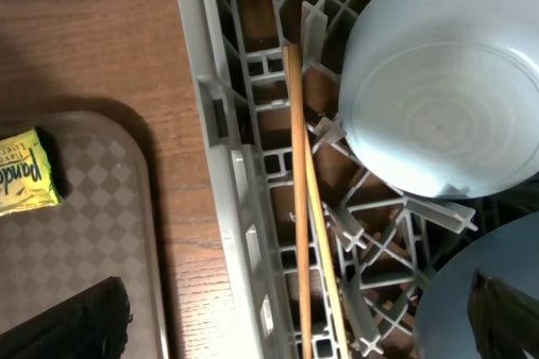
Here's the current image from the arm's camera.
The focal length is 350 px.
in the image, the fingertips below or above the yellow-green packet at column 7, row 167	below
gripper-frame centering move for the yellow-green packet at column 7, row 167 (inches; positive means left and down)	[8.0, 0.8]
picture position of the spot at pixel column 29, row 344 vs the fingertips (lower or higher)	lower
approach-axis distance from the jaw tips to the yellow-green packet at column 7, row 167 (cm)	15.2
